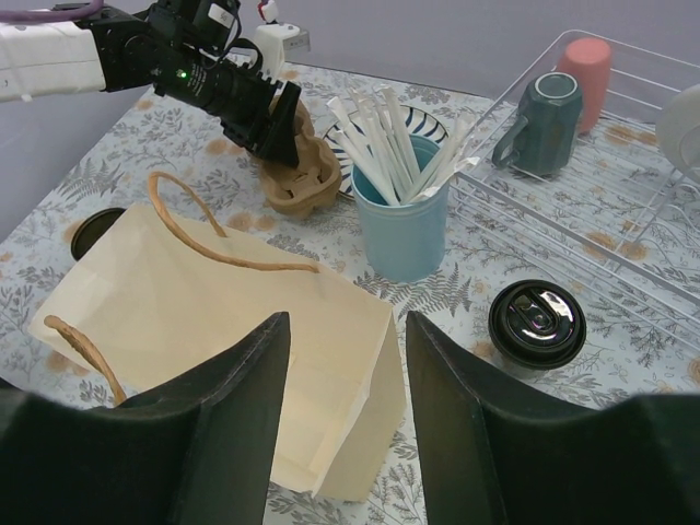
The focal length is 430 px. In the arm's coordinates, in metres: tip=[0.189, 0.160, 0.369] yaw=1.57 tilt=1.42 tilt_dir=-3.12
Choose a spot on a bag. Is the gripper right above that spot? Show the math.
Bag: at (161, 300)
Where the gripper would land: (375, 395)
Gap right in the image ≈ -0.185 m
Gap up in the image ≈ 0.101 m
Image right, in the arm's axes = (cos(yaw), sin(yaw)) = (cos(1.57), sin(1.57)) = (0.001, 1.000)
Image up, in the arm's axes = (-sin(yaw), cos(yaw)) = (-1.000, 0.001)
Move = gap right × image right + gap up × image up = -0.185 × (0.001, 1.000) + 0.101 × (-1.000, 0.001) = (-0.101, -0.185) m
Goal = tip + move = (0.189, 0.160) + (-0.101, -0.185) = (0.088, -0.025) m
Length of the move = √((-0.101)² + (-0.185)²) = 0.211 m
Lined up (within 0.02 m)? 0.211 ≥ 0.02, so no
